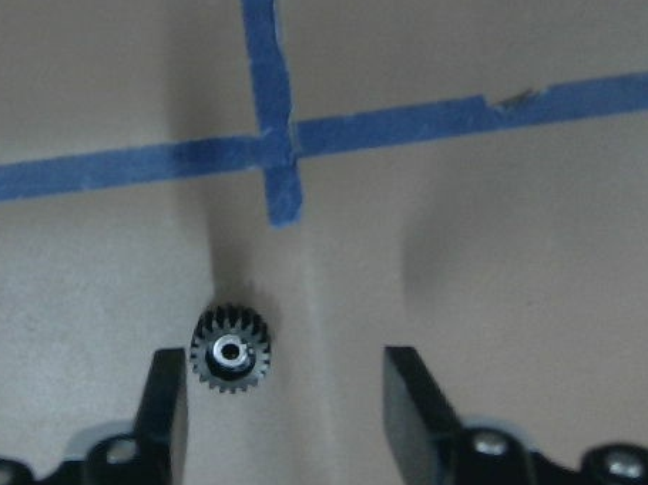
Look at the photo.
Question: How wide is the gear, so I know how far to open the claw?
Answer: 2.1 centimeters

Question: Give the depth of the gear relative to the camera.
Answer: 18.0 centimeters

